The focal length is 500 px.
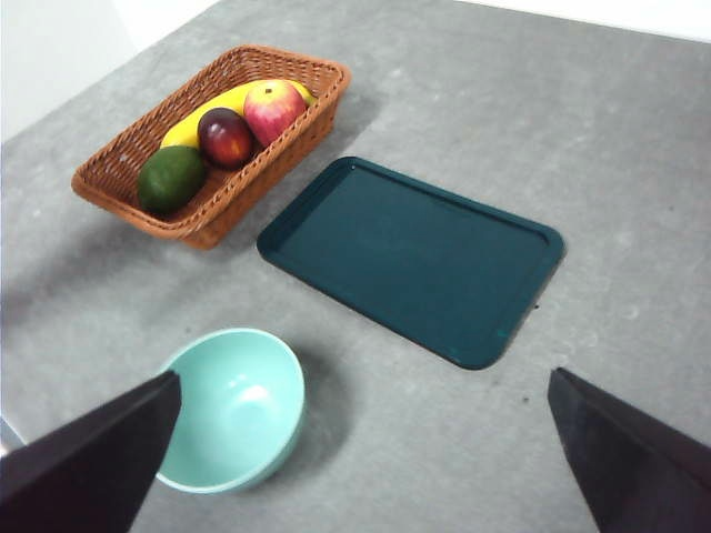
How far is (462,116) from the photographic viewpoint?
23.47 inches

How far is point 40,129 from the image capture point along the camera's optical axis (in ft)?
2.354

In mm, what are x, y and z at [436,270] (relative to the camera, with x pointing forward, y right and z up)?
(458, 66, -5)

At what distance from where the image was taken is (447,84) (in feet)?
2.097

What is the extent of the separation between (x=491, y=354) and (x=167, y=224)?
0.308 m

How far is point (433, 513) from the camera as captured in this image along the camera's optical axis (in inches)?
13.36

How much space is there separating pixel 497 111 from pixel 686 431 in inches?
15.37

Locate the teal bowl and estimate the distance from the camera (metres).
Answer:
[234,410], 0.401 metres

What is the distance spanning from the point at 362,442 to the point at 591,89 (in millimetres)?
482

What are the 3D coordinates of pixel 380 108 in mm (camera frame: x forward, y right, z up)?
(629, 20, 197)

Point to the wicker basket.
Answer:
(123, 192)

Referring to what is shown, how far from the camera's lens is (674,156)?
0.507 meters

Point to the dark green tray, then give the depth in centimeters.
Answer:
(413, 259), 47.1 centimeters

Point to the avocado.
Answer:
[170,179]

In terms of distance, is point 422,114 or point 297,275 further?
point 422,114

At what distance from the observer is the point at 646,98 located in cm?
56.7

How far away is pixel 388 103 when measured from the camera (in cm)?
63.3

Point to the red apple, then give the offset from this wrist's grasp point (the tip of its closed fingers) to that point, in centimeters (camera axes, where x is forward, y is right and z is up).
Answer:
(274, 109), offset (40.1, -9.5, 19.2)

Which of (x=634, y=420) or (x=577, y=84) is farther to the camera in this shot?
(x=577, y=84)

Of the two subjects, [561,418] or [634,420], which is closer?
[634,420]

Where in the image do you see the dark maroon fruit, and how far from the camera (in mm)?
[224,136], 533 mm

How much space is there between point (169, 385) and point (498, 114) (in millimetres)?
551

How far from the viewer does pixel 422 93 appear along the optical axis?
2.083 feet
